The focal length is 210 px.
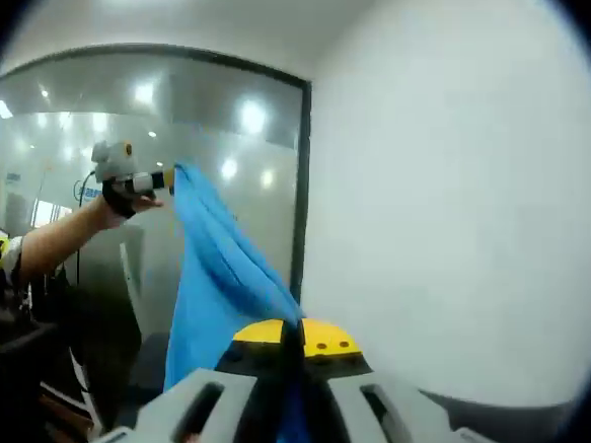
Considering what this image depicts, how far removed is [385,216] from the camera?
63.9cm

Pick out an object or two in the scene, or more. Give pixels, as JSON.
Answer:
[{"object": "glass partition", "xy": [95, 108]}, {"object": "cloth", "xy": [212, 282]}]

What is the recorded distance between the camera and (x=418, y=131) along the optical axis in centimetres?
53.9

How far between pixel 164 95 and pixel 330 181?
3.408 ft

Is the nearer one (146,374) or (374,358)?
(146,374)

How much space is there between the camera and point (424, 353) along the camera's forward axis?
0.408 metres

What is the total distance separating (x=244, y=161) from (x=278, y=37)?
92.0 cm

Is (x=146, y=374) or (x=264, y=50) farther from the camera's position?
(x=264, y=50)

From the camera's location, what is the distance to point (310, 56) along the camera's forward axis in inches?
46.14

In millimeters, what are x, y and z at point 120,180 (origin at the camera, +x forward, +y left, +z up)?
(244, 270, 62)

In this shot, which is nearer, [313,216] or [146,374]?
[146,374]

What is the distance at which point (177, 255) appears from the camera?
847 mm

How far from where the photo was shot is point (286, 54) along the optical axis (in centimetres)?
114.0

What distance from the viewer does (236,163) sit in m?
1.028

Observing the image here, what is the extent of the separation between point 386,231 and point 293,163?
71.9 cm

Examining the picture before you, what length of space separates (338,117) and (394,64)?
15.94 inches

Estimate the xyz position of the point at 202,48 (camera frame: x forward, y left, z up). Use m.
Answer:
(0.951, 0.610, 1.129)

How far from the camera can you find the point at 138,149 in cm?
80.0
